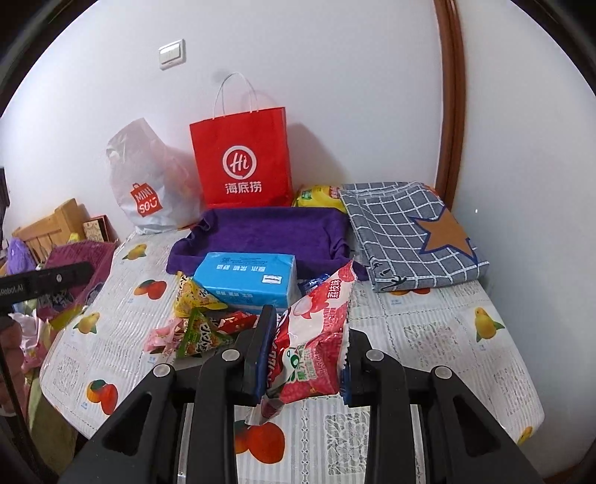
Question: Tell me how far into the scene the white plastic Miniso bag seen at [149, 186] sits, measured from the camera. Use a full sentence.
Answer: The white plastic Miniso bag seen at [149, 186] lies at roughly 467 mm from the camera.

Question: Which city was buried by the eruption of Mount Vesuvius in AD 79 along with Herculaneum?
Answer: Pompeii was buried by that eruption along with Herculaneum.

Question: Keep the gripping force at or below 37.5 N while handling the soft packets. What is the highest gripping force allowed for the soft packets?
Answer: The highest gripping force allowed is 37.5 N.

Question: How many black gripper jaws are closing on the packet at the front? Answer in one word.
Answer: Two

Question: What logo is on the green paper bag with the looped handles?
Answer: The bag is red; its logo says "Hi".

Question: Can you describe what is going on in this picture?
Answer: A black gripper is holding a packet above a table covered with a fruit-patterned cloth. On the table are shopping bags, folded fabric, a blue pack and several small colourful packets. A plain pale wall stands behind it all.

